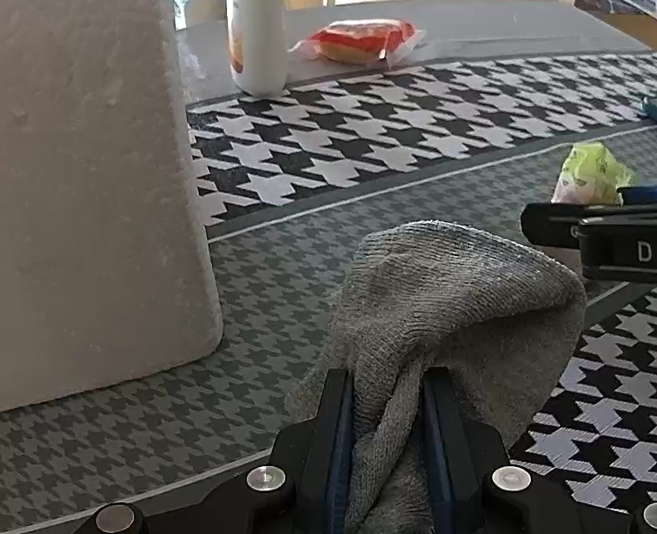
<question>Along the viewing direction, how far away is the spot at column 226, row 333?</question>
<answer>The spot at column 226, row 333 sits about 7.5 inches away.</answer>
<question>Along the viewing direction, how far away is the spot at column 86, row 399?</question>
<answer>The spot at column 86, row 399 sits about 6.6 inches away.</answer>
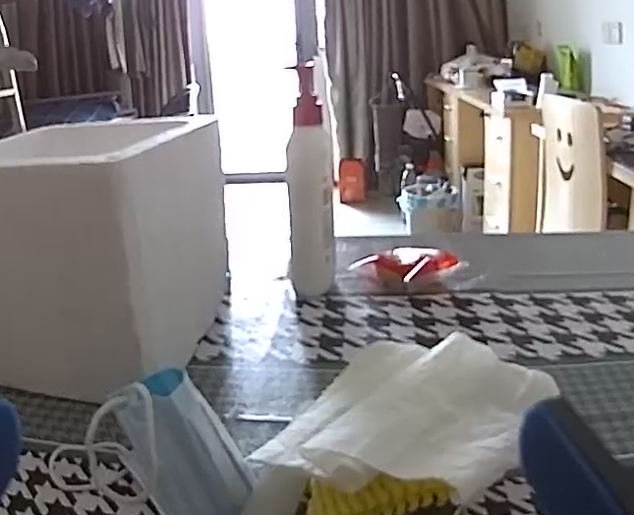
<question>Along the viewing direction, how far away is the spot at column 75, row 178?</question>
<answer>The spot at column 75, row 178 sits about 12.3 inches away.</answer>
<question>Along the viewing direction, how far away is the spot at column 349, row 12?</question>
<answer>The spot at column 349, row 12 sits about 143.9 inches away.</answer>
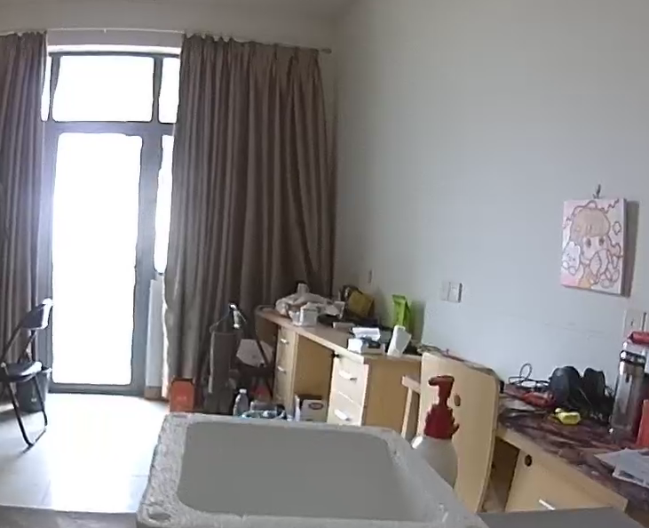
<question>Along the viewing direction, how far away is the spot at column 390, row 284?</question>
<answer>The spot at column 390, row 284 sits about 124.8 inches away.</answer>
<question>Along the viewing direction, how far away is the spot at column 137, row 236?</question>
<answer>The spot at column 137, row 236 sits about 150.1 inches away.</answer>
